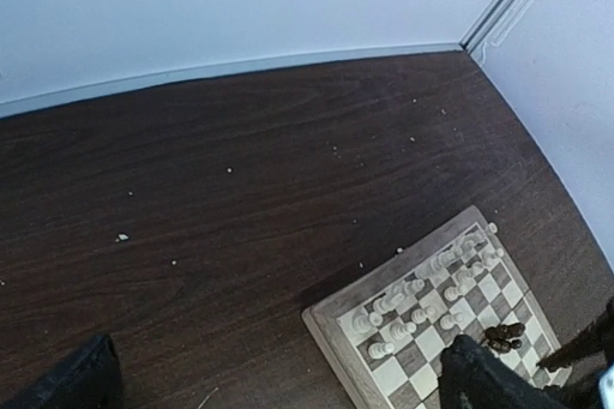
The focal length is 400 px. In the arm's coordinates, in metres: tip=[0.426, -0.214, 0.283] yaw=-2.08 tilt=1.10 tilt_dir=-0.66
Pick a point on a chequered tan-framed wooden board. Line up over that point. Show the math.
Chequered tan-framed wooden board: pixel (391, 388)
Spot straight below the gripper: (188, 398)
Error right in the image ≈ 0.186 m
Error up in the image ≈ 0.012 m
Image right, in the arm's axes = (cos(yaw), sin(yaw)) = (cos(-2.08), sin(-2.08)) = (-0.487, -0.873)
Image up, in the arm's axes = (-sin(yaw), cos(yaw)) = (0.873, -0.487)
Move = error right × image right + error up × image up = 0.186 × (-0.487, -0.873) + 0.012 × (0.873, -0.487) = (-0.080, -0.168) m
Target = tip + move = (0.426, -0.214) + (-0.080, -0.168) = (0.346, -0.382) m
Distance to move = √((-0.080)² + (-0.168)²) = 0.186 m
Lined up before moving (within 0.02 m)? 0.186 ≥ 0.02, so no
